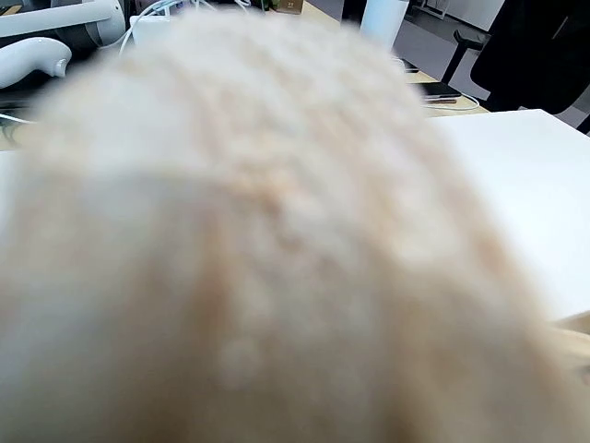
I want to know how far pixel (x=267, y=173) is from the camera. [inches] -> 3.6 in
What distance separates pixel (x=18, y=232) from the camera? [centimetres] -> 7.1 cm
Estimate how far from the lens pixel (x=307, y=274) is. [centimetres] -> 7.0 cm
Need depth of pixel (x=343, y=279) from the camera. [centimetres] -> 7.3 cm
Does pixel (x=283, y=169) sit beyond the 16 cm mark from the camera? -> nope
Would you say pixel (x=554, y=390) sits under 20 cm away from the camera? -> yep
